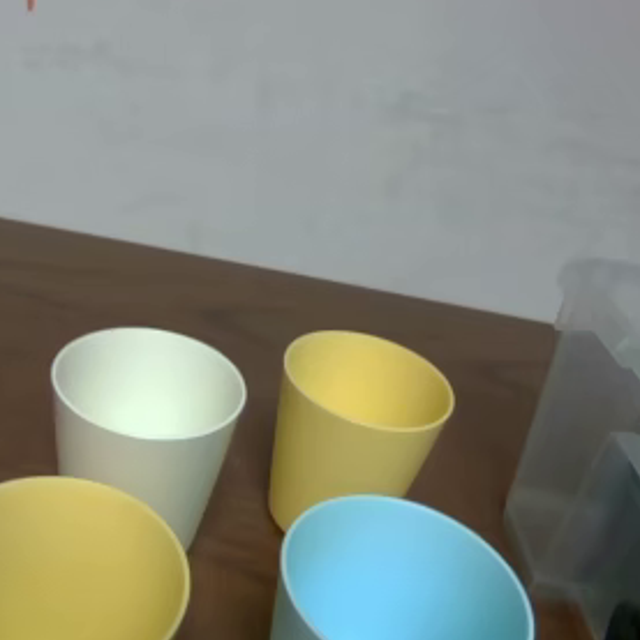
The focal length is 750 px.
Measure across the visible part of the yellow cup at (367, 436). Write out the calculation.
Real size: about 6.4 cm
Edges: (278, 425), (432, 444)
Size in the image = sqrt((432 - 278)^2 + (444 - 425)^2) = 155 px
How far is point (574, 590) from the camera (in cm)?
34.2
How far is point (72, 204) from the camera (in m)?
0.587
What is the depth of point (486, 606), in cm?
24.5
